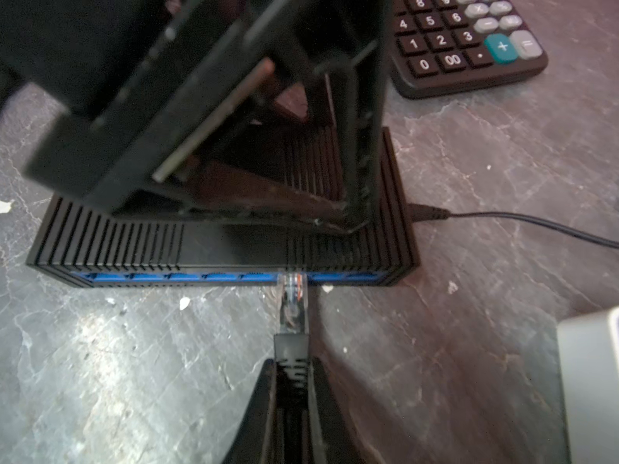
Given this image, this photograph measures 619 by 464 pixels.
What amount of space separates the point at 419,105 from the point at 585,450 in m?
0.17

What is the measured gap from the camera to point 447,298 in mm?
127

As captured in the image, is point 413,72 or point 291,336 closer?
point 291,336

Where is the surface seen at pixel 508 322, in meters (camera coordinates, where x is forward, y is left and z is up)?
(0.127, -0.089, -0.038)

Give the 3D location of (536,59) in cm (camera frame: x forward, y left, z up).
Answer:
(19.3, -15.8, 11.3)

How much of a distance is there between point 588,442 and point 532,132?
0.16m

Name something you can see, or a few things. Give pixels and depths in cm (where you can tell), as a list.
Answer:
- clear plug (291,295)
- black switch (227,248)
- table (82,362): 9.5 cm

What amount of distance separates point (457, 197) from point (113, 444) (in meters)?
0.19

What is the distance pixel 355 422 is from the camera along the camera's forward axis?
0.10 metres

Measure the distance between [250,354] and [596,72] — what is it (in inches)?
12.46

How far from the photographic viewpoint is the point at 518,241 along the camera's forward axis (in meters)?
0.15

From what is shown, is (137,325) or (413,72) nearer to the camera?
(137,325)

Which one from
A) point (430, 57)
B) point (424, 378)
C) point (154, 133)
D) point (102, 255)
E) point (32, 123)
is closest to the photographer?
point (154, 133)

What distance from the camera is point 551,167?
0.17 metres

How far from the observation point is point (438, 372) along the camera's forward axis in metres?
0.11

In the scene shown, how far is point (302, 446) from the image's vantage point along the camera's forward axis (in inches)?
2.40

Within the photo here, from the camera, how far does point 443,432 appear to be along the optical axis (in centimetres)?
10.6

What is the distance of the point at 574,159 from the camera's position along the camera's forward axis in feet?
0.58
